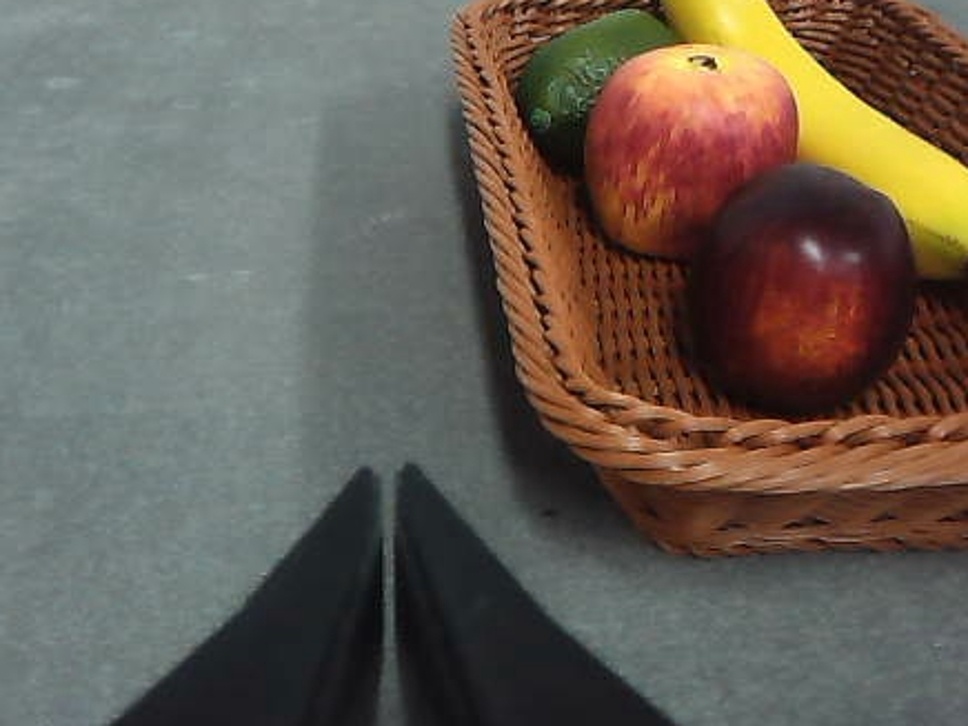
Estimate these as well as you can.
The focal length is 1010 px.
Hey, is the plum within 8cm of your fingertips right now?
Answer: nope
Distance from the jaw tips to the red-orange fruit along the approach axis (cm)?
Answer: 20.7cm
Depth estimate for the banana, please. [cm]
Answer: 36.8cm
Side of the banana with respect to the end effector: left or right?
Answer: right
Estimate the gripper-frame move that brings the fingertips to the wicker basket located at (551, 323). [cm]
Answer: right: 3.8cm; down: 3.0cm; forward: 11.7cm
